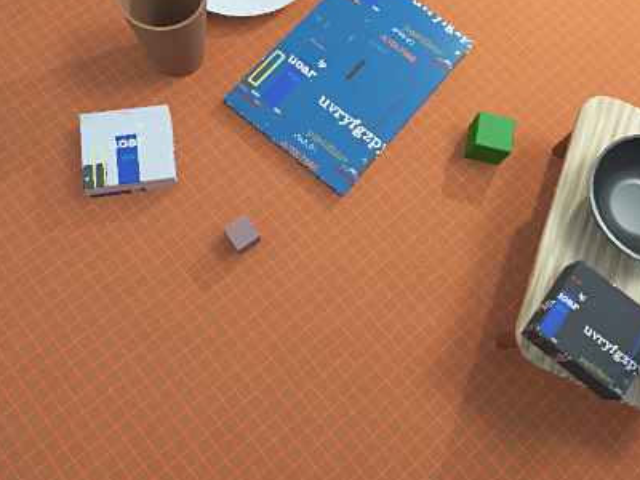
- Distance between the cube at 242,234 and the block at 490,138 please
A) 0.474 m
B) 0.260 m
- B
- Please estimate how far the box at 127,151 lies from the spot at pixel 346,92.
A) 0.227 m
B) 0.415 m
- A
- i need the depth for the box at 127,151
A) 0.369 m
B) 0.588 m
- B
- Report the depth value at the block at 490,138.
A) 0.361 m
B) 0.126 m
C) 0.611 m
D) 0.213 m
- C
